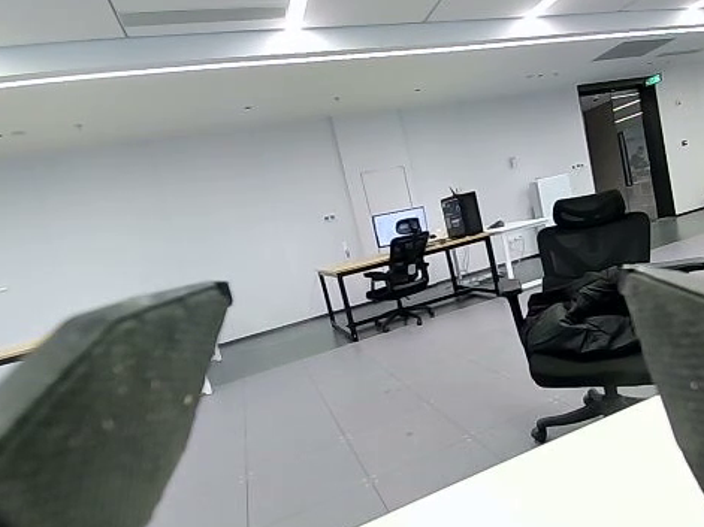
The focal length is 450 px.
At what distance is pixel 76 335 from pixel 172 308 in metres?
0.014

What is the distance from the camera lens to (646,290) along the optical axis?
3.11 inches

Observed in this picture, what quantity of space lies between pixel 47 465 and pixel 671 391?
9.2 cm

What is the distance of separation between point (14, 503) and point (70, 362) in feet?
0.053

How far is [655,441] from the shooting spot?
459 mm

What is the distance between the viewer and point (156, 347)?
2.82 inches

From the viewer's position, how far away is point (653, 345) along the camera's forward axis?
79mm

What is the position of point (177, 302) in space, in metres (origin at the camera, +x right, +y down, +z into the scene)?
(-0.029, 0.006, 0.077)

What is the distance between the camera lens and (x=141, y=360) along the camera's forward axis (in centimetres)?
6.9

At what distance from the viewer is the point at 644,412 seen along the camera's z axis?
1.683ft

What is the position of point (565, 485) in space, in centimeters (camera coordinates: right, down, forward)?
(21.5, 22.4, 43.4)

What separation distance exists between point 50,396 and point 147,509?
25 millimetres

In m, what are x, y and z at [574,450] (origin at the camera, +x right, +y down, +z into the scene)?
(0.249, 0.209, 0.483)

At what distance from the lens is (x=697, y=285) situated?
6.9 centimetres

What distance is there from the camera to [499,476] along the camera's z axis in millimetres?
472

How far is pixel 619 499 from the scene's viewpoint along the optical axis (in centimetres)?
39.5
